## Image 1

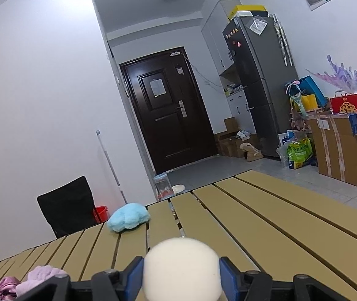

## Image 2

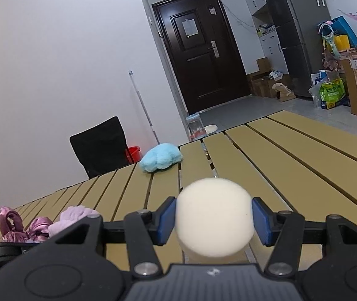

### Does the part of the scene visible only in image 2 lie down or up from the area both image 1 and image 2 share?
Down.

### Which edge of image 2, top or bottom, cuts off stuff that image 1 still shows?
Top.

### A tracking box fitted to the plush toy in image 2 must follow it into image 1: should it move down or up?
Down.

